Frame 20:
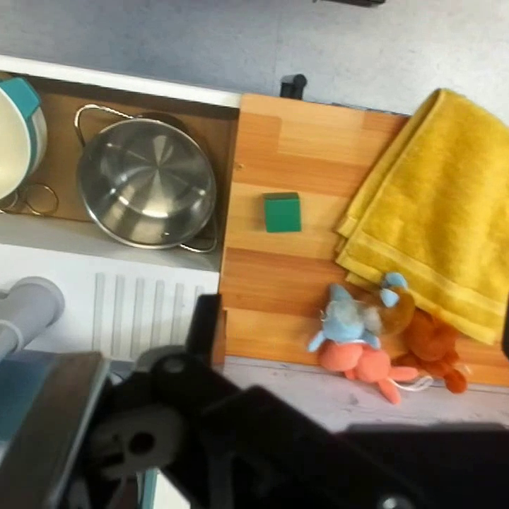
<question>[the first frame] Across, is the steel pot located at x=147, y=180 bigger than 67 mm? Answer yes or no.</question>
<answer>yes</answer>
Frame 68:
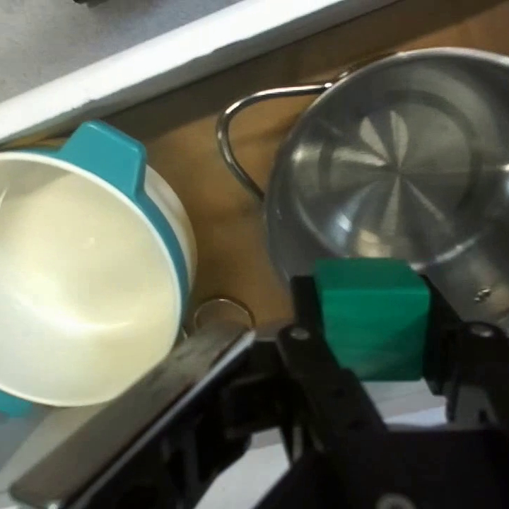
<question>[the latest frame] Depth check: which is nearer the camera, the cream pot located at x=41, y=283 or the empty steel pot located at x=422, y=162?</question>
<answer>the empty steel pot</answer>
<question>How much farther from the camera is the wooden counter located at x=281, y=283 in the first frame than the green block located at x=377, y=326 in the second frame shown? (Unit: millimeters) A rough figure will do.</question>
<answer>342 mm</answer>
